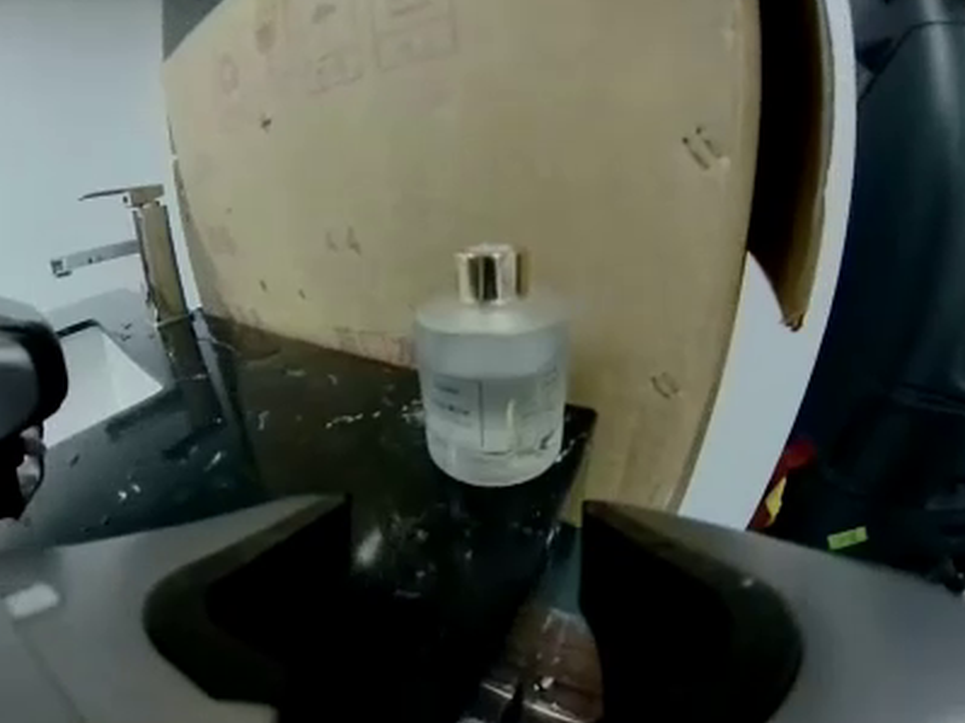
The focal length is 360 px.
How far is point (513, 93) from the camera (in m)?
0.159
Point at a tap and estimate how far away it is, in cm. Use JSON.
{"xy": [153, 247], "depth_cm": 34.9}
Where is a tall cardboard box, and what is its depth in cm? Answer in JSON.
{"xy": [484, 81], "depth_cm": 16.1}
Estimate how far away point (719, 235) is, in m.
0.151
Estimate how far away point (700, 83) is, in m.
0.125
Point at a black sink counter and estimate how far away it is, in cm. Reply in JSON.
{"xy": [318, 443], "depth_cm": 18.7}
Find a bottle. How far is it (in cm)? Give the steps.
Position in the image: (489, 371)
Edge pixels: (417, 366), (567, 366)
Apparent size = 567 - 417 = 150 px
Real size: about 6.0 cm
Distance from the camera = focal length * real size / apparent size = 360 * 6.0 / 150 = 14.4 cm
